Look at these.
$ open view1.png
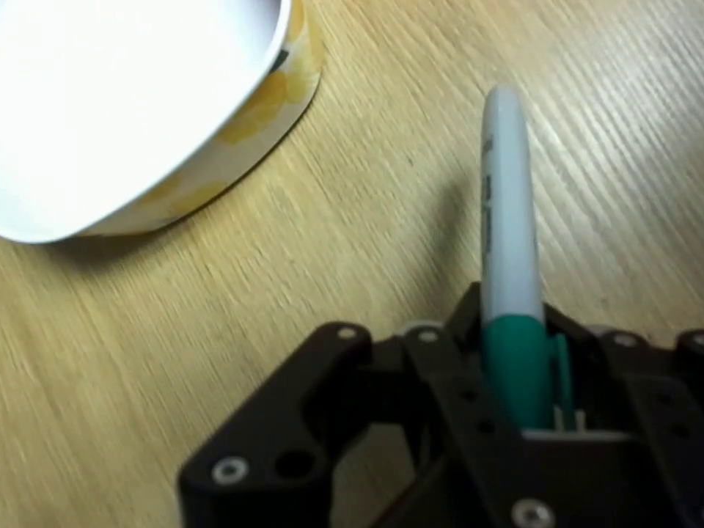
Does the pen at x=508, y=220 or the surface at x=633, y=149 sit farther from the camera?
the surface at x=633, y=149
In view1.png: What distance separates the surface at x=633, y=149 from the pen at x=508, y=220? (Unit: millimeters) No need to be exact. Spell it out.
one hundred thirteen millimetres
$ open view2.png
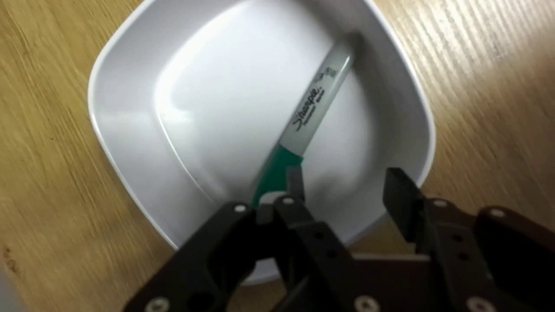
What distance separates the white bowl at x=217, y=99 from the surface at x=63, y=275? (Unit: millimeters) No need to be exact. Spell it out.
two hundred fifteen millimetres
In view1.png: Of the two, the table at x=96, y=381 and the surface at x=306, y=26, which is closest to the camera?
the surface at x=306, y=26
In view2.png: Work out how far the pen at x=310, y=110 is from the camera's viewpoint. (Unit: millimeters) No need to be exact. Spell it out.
two hundred twenty-one millimetres
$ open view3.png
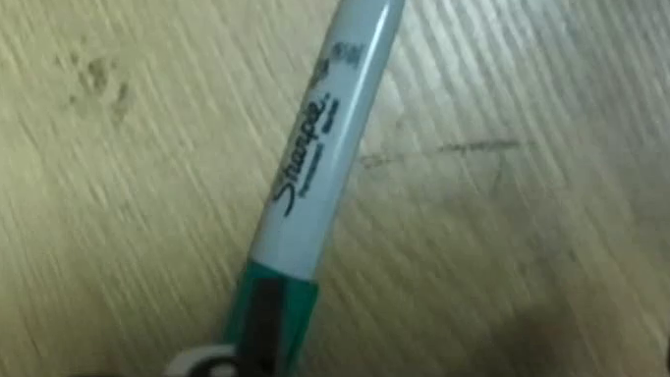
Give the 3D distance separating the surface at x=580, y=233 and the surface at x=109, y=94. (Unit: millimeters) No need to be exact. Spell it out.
one hundred thirty-five millimetres
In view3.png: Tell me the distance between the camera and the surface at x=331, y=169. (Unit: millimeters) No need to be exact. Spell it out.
one hundred ninety millimetres
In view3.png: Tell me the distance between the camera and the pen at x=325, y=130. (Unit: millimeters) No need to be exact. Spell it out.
one hundred ninety-one millimetres
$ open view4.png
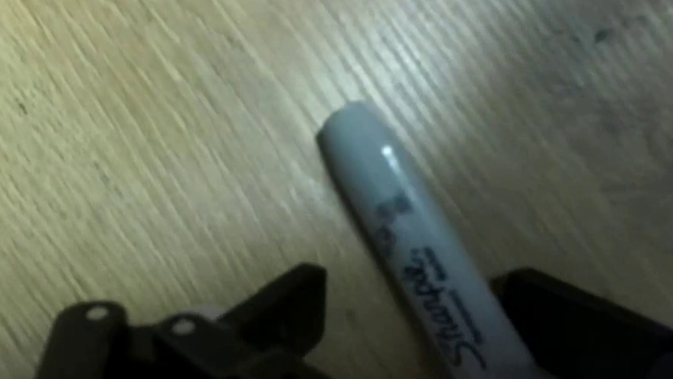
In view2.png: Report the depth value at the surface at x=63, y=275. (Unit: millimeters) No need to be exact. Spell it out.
two hundred eighty-six millimetres
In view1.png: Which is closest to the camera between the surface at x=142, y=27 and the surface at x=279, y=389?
the surface at x=279, y=389
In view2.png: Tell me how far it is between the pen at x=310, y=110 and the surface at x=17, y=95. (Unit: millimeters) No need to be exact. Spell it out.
two hundred forty-two millimetres
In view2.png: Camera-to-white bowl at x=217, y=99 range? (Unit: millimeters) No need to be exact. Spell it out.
two hundred forty-one millimetres
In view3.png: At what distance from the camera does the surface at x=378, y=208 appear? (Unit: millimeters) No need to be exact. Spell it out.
two hundred millimetres
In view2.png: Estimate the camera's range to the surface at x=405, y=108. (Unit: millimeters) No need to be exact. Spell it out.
two hundred twelve millimetres
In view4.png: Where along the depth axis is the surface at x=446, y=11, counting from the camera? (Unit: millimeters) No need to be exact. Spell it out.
one hundred fifty-nine millimetres
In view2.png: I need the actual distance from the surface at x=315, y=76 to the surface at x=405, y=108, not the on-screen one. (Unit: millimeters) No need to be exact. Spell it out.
sixty-five millimetres
